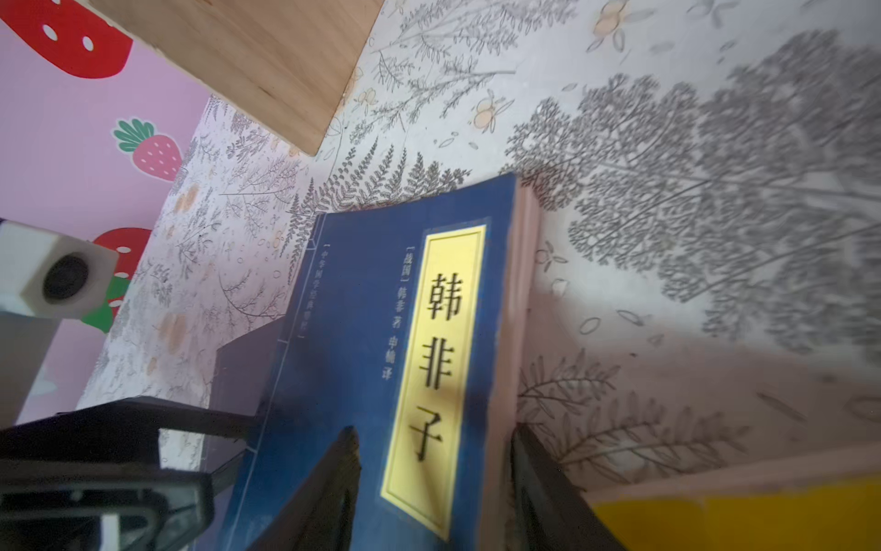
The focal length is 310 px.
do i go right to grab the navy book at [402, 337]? no
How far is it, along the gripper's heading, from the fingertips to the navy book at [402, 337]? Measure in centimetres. Ignoring sideways offset, the navy book at [402, 337] is ahead of the fingertips along the approach axis by 3.2 centimetres.
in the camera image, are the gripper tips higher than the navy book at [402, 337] No.
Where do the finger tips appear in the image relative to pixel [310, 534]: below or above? In the image, the finger tips are above pixel [310, 534].
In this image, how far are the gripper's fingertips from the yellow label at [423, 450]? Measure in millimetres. The separation between the fingertips and the yellow label at [423, 450] measures 6 millimetres.
